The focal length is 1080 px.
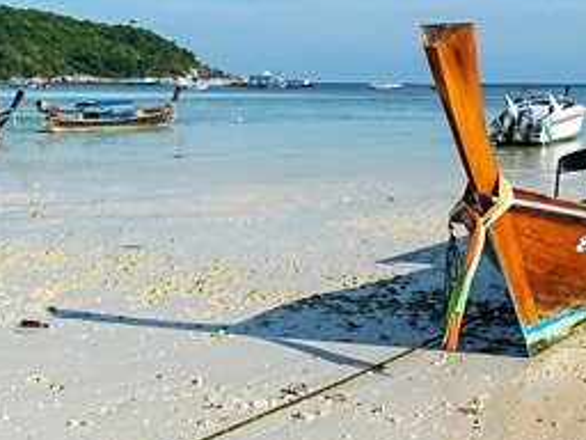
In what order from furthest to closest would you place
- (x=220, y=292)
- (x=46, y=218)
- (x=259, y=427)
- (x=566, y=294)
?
1. (x=46, y=218)
2. (x=220, y=292)
3. (x=566, y=294)
4. (x=259, y=427)

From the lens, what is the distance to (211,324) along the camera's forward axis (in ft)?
31.2

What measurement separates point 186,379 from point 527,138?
2557 centimetres

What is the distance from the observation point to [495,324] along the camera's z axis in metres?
8.89

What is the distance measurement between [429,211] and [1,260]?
6426 millimetres

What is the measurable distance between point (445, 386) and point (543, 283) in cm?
112

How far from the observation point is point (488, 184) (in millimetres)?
7287

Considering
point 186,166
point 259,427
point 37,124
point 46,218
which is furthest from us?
point 37,124

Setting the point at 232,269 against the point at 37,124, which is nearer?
the point at 232,269

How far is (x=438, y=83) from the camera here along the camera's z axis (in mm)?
6832

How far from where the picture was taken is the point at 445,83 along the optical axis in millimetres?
6844

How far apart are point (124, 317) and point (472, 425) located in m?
4.09

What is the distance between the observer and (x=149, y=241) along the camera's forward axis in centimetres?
1428

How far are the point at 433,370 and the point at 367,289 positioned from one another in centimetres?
301

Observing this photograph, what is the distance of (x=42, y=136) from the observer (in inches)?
1562

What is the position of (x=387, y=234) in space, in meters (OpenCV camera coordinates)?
(1.26, 0.20, 14.38)

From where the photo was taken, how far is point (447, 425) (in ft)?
21.8

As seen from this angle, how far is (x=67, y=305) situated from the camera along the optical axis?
10390 millimetres

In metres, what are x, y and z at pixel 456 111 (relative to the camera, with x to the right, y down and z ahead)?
(1.05, -0.70, 6.96)

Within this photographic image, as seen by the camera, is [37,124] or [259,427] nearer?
[259,427]

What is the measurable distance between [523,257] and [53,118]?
34653 mm

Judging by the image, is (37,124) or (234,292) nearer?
(234,292)

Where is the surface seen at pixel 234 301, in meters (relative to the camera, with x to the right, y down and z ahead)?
(-0.48, 0.74, 10.38)
